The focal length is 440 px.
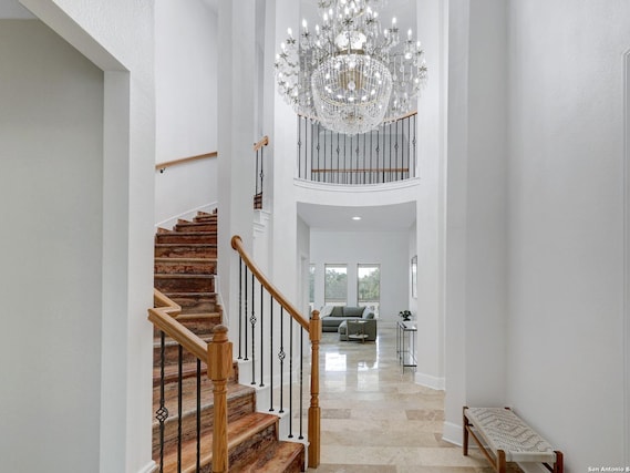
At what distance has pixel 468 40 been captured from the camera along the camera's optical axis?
12.5ft

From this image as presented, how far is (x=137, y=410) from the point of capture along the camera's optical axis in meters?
2.27

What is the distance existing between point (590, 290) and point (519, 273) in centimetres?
106

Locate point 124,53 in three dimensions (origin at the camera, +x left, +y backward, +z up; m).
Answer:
(0.92, -2.19, 0.89)

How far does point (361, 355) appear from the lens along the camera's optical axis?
8.50m

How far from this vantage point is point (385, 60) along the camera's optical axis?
4810 millimetres

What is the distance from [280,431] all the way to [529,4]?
3812 millimetres

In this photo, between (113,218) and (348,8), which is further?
(348,8)

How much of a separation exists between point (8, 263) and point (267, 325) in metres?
3.61

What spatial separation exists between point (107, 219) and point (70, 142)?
496 millimetres

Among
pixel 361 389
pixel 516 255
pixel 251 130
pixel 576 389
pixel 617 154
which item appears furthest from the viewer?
pixel 361 389

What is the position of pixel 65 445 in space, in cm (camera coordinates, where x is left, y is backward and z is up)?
(125, -227, -105)

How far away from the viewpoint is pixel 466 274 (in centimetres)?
380

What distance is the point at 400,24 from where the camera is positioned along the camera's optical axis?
27.8 feet

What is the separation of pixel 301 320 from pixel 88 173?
188cm

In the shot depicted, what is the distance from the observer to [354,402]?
204 inches

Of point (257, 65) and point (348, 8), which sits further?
point (257, 65)

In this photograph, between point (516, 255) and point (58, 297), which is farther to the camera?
point (516, 255)

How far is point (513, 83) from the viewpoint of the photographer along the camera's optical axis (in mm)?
3653

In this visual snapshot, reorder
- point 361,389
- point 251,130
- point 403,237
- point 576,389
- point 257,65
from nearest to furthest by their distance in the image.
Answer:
point 576,389
point 251,130
point 361,389
point 257,65
point 403,237

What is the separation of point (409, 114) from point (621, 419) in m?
5.44

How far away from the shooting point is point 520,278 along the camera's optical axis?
344cm

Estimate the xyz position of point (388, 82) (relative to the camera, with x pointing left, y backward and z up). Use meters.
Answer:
(-0.80, -4.84, 1.68)
